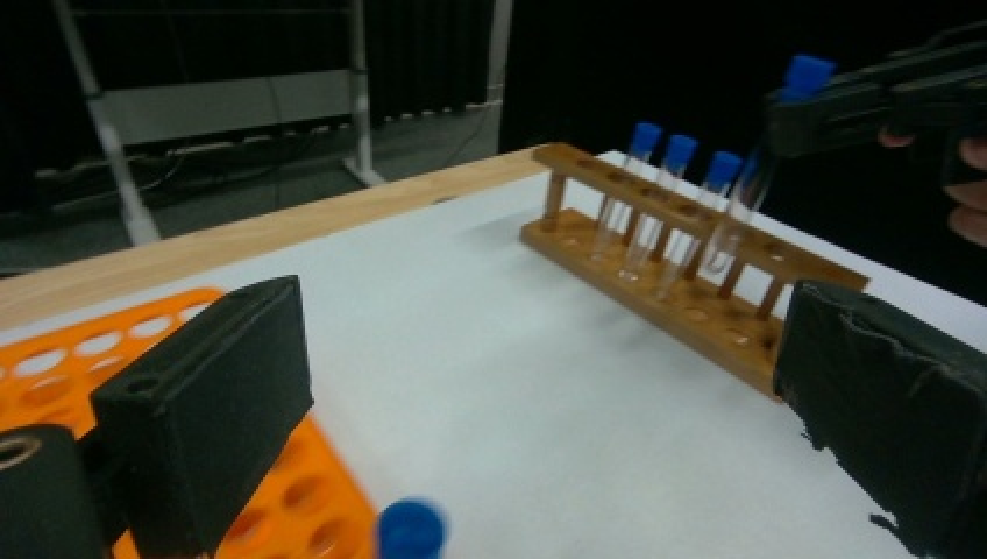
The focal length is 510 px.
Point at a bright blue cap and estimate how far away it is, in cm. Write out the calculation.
Pixel: (408, 522)
Edge pixels: (378, 528), (443, 528)
Span in pixels = 443 - 378 = 65 px
Real span ≈ 1.5 cm
Depth = focal length * real span / span in pixels = 510 * 1.5 / 65 = 11.8 cm
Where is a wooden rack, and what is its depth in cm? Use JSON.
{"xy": [727, 327], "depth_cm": 35.5}
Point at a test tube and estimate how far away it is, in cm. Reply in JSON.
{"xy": [645, 138], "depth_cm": 34.8}
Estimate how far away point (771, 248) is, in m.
0.310
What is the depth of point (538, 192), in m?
0.536
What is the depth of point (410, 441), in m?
0.271
